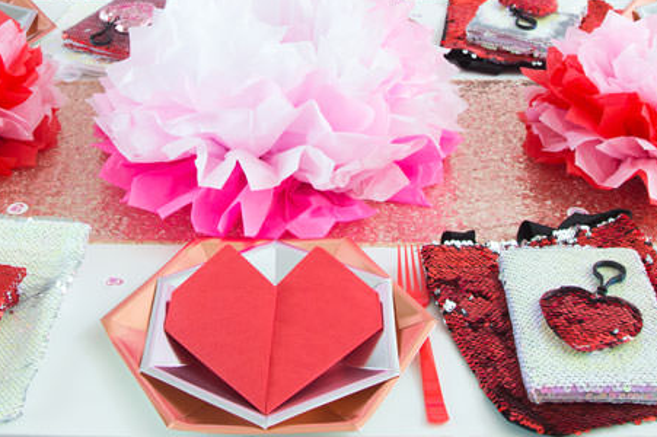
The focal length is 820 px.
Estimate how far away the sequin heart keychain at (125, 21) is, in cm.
103.7
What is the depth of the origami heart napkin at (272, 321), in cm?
57.0
